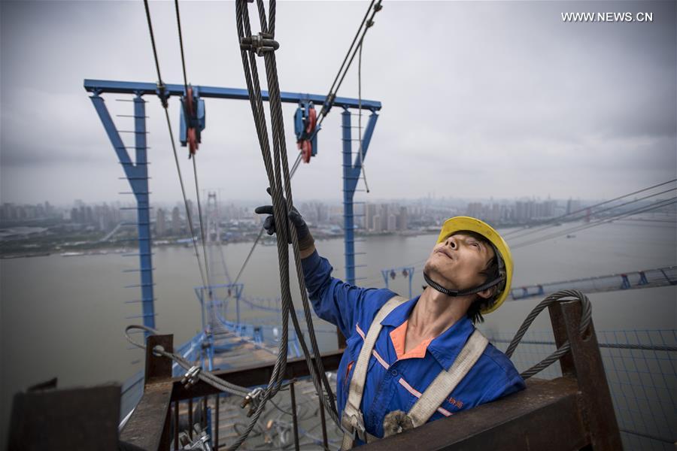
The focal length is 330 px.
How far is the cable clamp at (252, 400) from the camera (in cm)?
127.9
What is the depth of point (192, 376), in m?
1.598
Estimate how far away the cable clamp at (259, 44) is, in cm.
110.4
